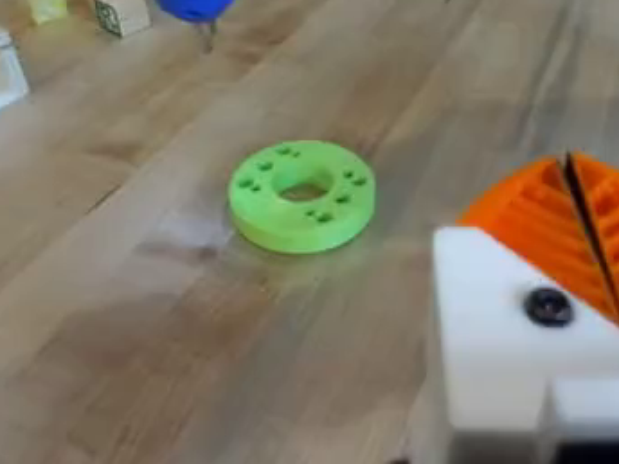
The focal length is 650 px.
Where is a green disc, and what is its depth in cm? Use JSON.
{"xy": [301, 187], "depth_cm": 41.9}
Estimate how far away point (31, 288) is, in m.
0.350
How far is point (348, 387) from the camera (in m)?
0.312
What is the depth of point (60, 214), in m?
0.396
